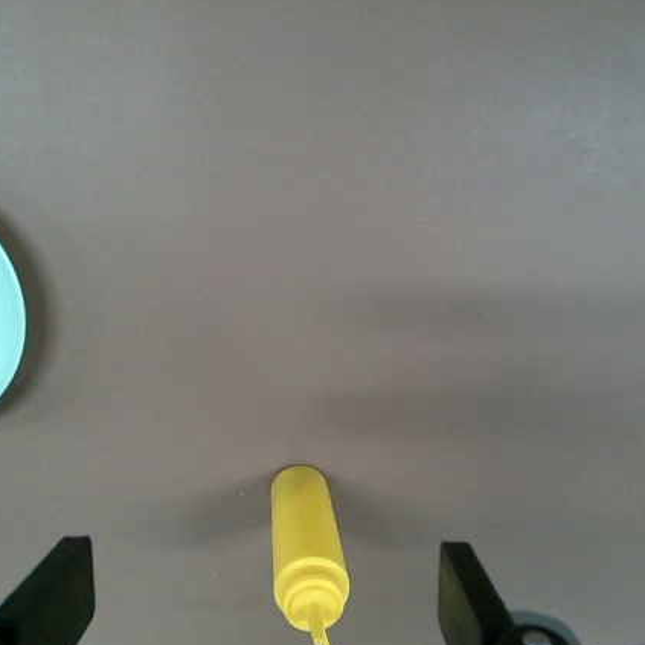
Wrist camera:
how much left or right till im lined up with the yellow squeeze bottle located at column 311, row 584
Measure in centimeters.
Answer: Right 1.3 centimeters
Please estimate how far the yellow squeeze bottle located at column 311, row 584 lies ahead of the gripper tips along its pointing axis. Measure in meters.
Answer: 0.179 meters
